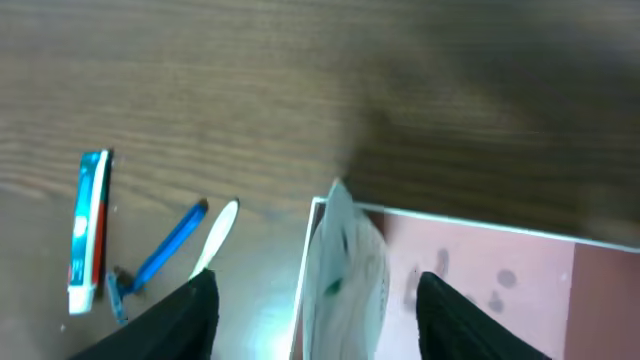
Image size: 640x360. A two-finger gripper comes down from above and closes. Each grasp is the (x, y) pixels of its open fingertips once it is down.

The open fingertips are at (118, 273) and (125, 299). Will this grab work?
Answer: No

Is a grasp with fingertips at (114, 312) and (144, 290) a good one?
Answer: Yes

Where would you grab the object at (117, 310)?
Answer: [[109, 303], [137, 272]]

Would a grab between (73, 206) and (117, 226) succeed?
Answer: Yes

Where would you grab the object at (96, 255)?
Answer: [[62, 248], [129, 225]]

